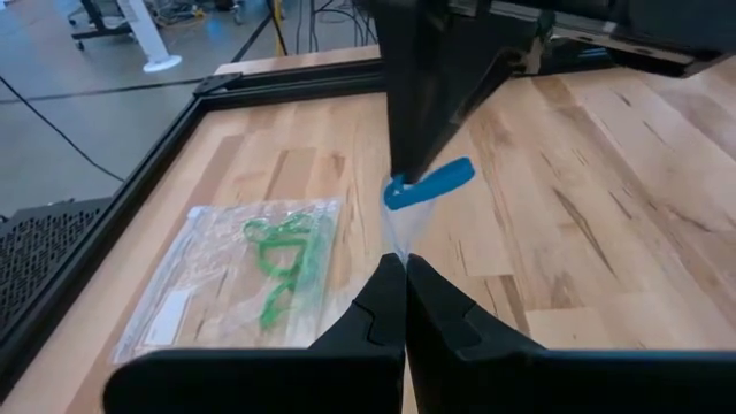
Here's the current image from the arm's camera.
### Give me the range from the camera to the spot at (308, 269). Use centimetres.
30.6 cm

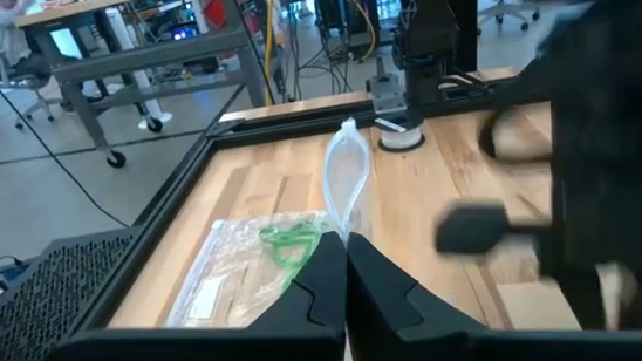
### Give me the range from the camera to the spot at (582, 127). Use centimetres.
20.0 cm

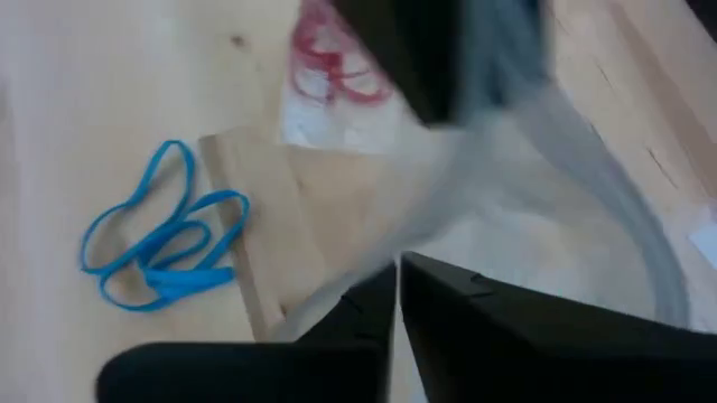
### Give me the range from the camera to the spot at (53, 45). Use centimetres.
20.9 cm

